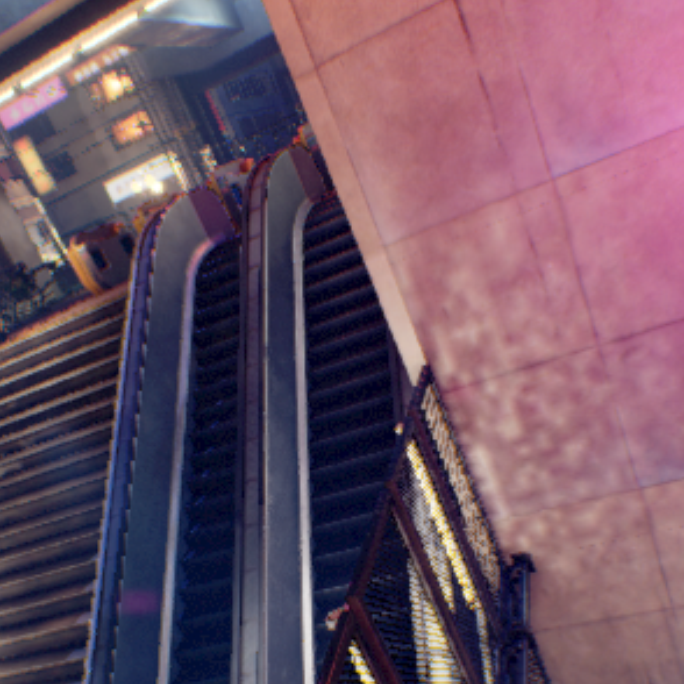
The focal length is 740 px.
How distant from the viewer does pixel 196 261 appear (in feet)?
42.2

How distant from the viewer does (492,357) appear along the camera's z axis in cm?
703

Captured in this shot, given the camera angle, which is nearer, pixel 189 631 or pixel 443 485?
pixel 443 485

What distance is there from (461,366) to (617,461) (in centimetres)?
176

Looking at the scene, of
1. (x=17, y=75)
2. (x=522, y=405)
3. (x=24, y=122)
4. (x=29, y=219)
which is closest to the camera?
(x=522, y=405)

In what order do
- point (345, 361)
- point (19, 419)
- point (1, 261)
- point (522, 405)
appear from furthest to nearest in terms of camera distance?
1. point (1, 261)
2. point (19, 419)
3. point (345, 361)
4. point (522, 405)

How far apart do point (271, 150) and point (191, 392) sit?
2283 inches

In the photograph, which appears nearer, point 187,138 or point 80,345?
point 80,345

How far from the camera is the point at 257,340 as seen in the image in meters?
9.72

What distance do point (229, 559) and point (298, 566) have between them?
55.0 inches

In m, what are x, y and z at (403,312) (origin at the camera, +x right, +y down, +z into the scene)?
(0.57, -0.21, 7.08)

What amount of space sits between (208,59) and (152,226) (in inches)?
1322

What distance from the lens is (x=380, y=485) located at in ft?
29.1

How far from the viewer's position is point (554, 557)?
754 cm

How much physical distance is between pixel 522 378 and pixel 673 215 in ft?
5.87

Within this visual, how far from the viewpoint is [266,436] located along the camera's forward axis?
868 centimetres

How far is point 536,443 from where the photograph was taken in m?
7.20

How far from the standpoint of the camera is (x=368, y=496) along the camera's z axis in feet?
29.3

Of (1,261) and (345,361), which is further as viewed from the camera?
(1,261)

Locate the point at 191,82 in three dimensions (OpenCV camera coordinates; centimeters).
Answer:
(-850, -1399, 4521)

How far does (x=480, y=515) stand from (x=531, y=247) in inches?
105

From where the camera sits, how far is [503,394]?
711 centimetres

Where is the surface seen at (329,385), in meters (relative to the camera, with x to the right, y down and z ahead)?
(-0.18, 0.66, 10.27)
